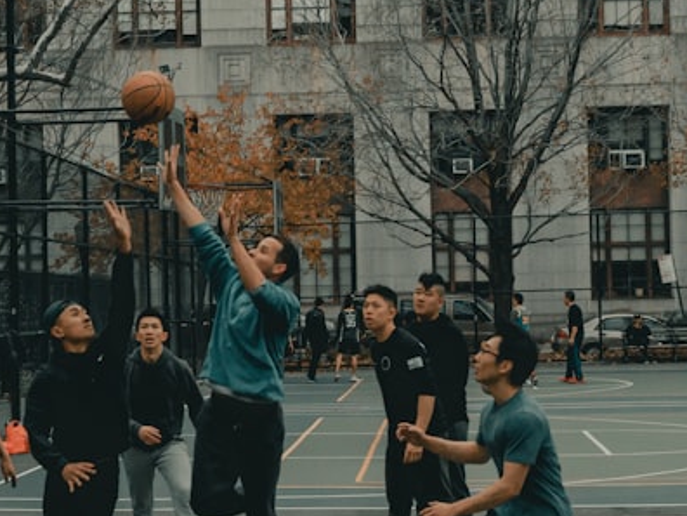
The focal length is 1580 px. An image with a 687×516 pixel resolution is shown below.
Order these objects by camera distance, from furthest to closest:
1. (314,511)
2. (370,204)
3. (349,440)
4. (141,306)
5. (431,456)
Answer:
(370,204) > (141,306) > (349,440) > (314,511) > (431,456)

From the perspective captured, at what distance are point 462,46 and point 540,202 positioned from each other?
5.95 meters

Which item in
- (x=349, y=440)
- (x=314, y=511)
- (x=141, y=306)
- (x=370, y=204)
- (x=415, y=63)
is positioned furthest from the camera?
(x=370, y=204)

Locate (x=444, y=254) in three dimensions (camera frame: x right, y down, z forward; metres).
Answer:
(3.05, -0.11, 48.16)

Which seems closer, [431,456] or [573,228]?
[431,456]

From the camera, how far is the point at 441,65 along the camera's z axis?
37.8 metres

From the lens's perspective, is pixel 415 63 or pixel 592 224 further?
pixel 592 224

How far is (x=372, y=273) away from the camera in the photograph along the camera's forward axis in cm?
4703

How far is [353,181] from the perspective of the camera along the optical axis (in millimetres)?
43987

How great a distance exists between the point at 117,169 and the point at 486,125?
9.70 metres

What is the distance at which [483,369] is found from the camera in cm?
723

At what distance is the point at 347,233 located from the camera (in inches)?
1925

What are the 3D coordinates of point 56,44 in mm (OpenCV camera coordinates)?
(-7101, -5284, 38630)

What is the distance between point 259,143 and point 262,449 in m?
35.6

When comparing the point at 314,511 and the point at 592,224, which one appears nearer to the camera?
the point at 314,511

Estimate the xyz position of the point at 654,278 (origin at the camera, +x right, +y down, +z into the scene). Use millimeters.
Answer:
(9318, 614, 48368)

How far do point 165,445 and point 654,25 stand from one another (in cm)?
3817

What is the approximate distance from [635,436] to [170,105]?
1110 centimetres

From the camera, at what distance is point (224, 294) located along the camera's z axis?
779 centimetres

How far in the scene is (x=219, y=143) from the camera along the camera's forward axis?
42.3 metres

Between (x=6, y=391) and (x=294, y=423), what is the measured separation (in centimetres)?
445

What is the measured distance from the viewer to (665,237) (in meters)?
48.8

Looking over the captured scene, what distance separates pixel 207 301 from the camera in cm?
4216
